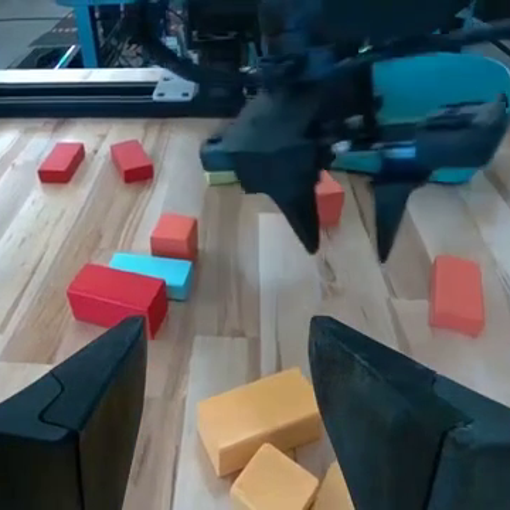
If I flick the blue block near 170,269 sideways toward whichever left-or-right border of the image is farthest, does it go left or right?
right

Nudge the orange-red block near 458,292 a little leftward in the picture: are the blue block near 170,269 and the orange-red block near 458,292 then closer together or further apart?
closer together

